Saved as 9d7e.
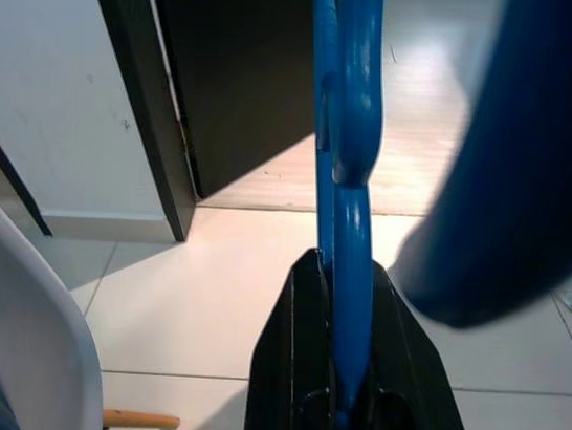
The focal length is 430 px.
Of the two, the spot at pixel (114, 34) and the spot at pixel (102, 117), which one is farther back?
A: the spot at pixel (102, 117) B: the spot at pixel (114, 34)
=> A
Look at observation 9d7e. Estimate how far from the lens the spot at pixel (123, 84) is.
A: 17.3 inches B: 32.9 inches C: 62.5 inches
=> B
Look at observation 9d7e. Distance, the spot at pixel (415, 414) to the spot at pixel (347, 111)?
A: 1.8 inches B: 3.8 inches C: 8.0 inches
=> A
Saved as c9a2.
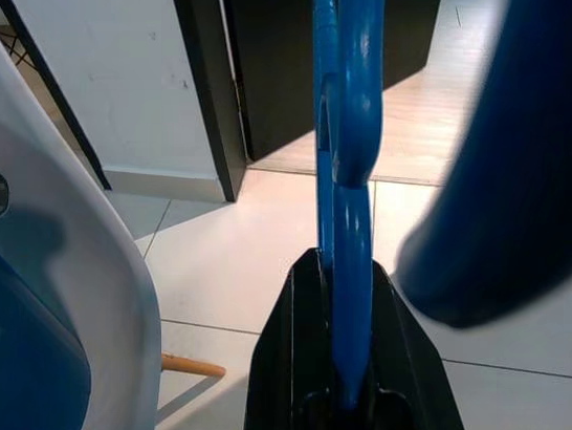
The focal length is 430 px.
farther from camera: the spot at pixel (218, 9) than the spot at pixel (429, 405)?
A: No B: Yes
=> B
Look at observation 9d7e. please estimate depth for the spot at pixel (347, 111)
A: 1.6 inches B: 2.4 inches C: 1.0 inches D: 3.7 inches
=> B
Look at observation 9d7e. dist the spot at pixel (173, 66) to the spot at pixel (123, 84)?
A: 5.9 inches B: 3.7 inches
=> A
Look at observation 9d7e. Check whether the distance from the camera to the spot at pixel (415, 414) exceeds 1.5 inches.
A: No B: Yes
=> B
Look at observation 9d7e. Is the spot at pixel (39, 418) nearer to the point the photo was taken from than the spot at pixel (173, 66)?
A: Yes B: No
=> A
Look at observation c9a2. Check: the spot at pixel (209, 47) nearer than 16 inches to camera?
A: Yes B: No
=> B
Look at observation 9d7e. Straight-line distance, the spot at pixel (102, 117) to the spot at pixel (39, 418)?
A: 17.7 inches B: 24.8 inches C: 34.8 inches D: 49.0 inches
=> B
